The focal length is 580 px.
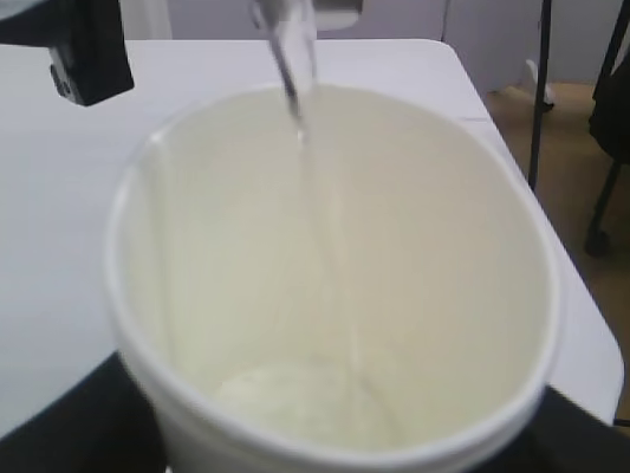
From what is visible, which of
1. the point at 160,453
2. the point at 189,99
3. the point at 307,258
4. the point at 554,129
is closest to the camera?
the point at 160,453

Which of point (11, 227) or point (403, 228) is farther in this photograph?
point (11, 227)

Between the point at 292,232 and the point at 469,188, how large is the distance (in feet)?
0.14

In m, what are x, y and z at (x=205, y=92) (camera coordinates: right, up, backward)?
(-0.087, 0.113, -0.452)

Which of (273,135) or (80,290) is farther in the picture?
(80,290)

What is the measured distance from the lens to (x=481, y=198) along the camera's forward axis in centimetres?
10.3

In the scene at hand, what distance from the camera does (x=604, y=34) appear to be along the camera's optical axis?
5.311 ft

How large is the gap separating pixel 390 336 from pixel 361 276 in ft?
0.05

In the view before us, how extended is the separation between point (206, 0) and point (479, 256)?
144.8 centimetres

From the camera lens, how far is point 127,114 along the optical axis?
42.3 centimetres

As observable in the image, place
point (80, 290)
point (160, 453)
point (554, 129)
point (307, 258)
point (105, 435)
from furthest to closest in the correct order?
point (554, 129), point (80, 290), point (307, 258), point (160, 453), point (105, 435)

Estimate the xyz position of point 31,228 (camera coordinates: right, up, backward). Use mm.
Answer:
(-154, 4, -314)

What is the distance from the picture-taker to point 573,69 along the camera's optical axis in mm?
1683

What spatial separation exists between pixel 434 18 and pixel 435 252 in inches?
59.42

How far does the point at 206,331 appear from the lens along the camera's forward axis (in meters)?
0.13

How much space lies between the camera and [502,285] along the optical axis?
0.325 feet

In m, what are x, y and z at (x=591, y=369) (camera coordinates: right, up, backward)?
(0.109, -0.052, -0.237)

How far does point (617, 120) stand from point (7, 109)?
100.3 centimetres

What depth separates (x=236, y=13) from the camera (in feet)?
4.69

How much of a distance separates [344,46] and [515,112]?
1290 mm

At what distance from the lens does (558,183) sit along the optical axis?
4.885ft

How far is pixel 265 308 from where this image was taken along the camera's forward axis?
14.0cm

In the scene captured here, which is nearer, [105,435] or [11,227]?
[105,435]
